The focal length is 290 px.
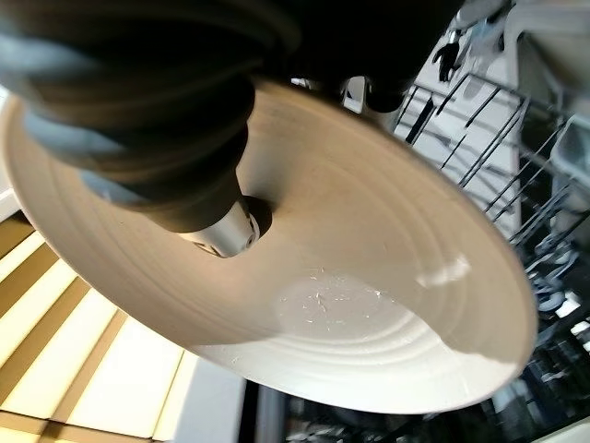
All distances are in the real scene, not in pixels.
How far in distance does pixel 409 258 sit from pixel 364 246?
1.6 cm

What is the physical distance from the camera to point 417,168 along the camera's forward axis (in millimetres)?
70

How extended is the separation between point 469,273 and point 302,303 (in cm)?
9.2

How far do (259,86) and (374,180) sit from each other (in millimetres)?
38

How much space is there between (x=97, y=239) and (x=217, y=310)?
3.34 inches

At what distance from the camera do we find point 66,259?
0.15 m

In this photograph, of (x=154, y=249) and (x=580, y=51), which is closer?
(x=154, y=249)

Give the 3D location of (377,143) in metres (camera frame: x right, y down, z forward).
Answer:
(0.022, -0.021, 0.067)

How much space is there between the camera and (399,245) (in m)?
0.10

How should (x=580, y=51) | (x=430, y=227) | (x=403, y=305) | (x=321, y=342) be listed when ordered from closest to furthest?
1. (x=430, y=227)
2. (x=403, y=305)
3. (x=321, y=342)
4. (x=580, y=51)

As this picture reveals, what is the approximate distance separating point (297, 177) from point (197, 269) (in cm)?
9.9

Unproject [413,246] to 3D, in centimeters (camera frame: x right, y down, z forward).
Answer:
(4.3, 0.4, 9.4)

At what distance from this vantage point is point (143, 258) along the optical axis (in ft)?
0.52

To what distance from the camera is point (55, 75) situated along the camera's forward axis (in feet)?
0.13

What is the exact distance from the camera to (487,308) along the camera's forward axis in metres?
0.09

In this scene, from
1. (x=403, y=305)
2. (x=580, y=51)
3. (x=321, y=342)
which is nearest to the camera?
(x=403, y=305)

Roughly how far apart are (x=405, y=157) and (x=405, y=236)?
0.104 feet

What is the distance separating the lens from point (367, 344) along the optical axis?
16.2 cm

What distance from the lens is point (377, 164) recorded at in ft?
0.24

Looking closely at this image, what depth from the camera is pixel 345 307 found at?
5.95 inches

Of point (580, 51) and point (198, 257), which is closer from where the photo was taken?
point (198, 257)

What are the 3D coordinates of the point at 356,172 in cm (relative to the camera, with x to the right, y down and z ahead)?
(2.1, -1.7, 8.0)

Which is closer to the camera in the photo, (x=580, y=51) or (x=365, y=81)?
(x=365, y=81)
